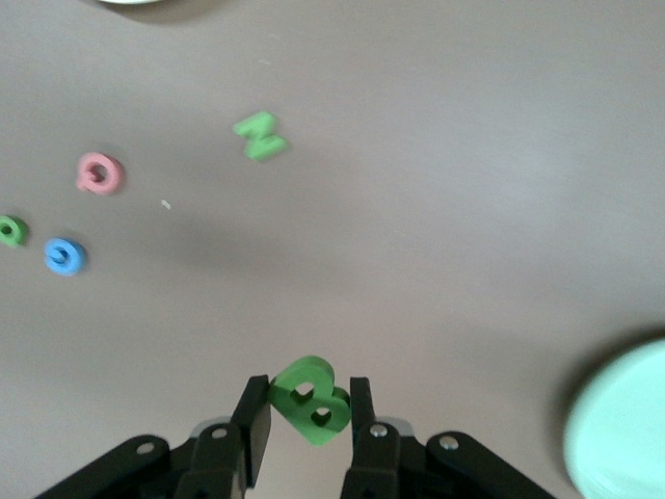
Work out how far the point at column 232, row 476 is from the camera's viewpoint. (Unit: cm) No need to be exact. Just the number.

9

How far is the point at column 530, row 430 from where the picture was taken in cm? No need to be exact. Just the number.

38

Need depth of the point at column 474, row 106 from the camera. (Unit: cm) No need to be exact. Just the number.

31

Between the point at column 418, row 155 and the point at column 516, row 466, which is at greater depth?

point at column 516, row 466

